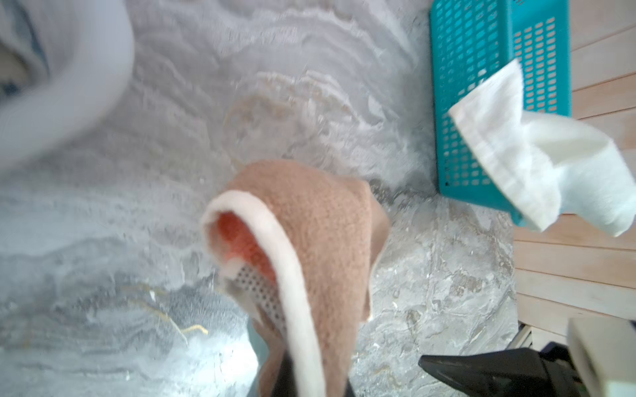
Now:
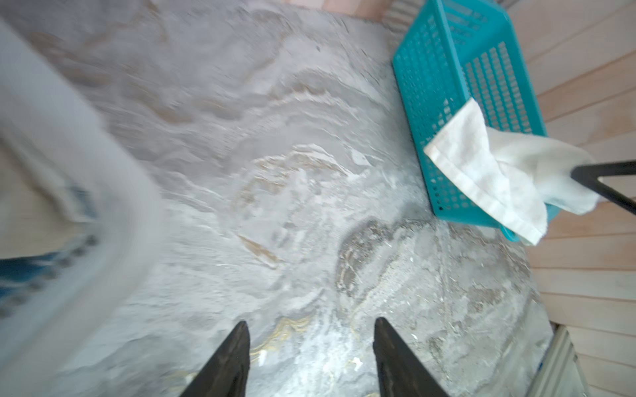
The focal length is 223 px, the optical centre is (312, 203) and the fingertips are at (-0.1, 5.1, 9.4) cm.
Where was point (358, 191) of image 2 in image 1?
[368, 143]
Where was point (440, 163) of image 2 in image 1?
[462, 128]
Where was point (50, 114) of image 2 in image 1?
out of view
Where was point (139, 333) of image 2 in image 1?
[98, 233]
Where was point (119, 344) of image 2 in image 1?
[72, 239]
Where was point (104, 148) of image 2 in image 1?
out of view
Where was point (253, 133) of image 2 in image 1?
[263, 40]
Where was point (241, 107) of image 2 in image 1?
[254, 4]
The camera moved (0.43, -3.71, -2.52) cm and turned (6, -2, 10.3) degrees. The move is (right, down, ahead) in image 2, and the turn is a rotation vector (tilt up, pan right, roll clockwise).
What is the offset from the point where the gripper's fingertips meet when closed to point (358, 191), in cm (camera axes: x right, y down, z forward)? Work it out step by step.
In image 1: (368, 143)
Lens distortion: small, but non-square pixels can throw off triangulation
Estimated depth ≈ 30.8 cm
Right of the camera ≈ 6.5 cm
Down from the camera ≈ -1.6 cm
From the fingertips = (right, down, depth) − fingertips = (6.5, -1.6, 30.8) − (-0.1, 5.1, 9.4) = (6.6, -6.7, 21.4) cm
Between the fingers? no
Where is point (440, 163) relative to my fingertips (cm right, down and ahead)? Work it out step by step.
In image 1: (462, 128)
Lens distortion: small
Without the rotation = (462, 128) rotated by (-6, 2, -10.3) degrees = (454, 126)
Parallax in y = 126 − 163 = -37 px
Pixels from centre = 126 − 203 = -77 px
Depth = (focal length × move down − pixels from centre × move ahead) ÷ parallax = (223 × (-3.71) − (-77) × (-2.52)) ÷ (-37) = (-827.33 − 194.04) ÷ (-37) = -1021.37 ÷ (-37) = 27.6 cm
Right of the camera ≈ 15.9 cm
Down from the camera ≈ -4.7 cm
From the fingertips = (right, down, depth) − fingertips = (15.9, -4.7, 27.6) − (-0.1, 5.1, 9.4) = (16.0, -9.8, 18.2) cm
Between the fingers? no
